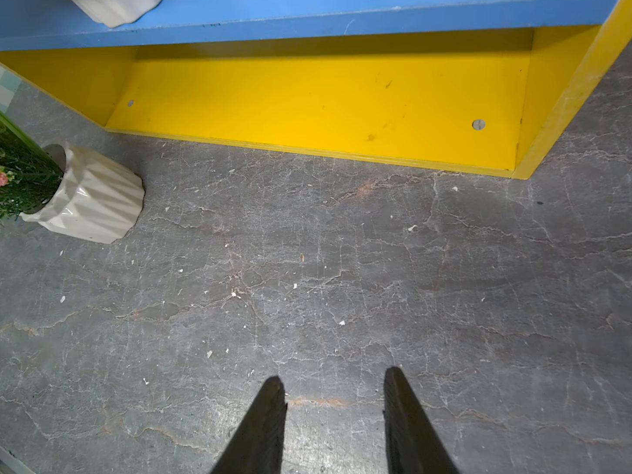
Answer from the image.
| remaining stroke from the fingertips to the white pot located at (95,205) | 8.6 in |
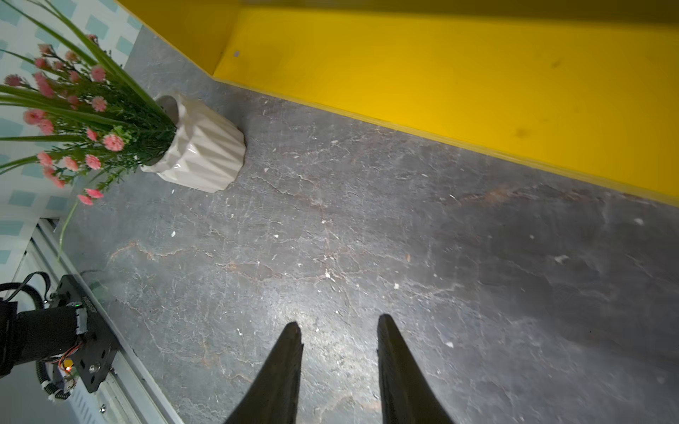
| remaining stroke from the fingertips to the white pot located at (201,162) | 7.2 in |
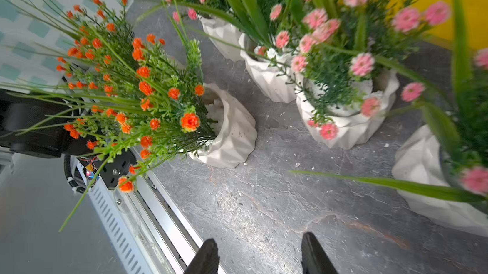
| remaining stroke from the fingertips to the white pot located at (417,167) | 2.7 in |
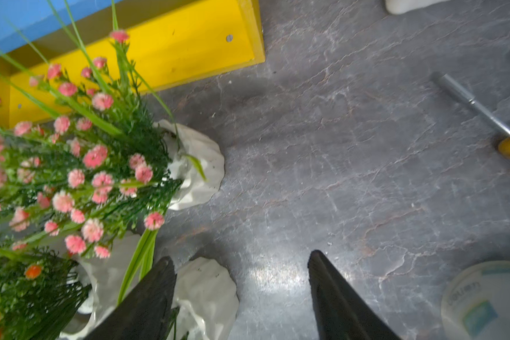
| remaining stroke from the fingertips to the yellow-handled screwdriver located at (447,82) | 5.5 in |
